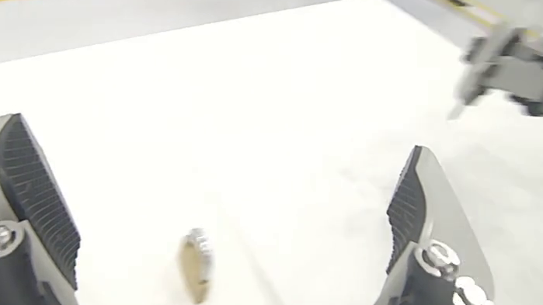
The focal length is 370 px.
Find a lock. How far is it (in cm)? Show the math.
Location: (196, 265)
Edges: (188, 233), (205, 300)
Size in the image = √((205 - 188)² + (300 - 233)²) = 69 px
Physical size ≈ 5.4 cm
Distance = focal length · physical size / size in the image = 370 · 5.4 / 69 = 29.0 cm
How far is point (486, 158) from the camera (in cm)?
49.7
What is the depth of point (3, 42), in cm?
154.1
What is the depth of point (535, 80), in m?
0.27
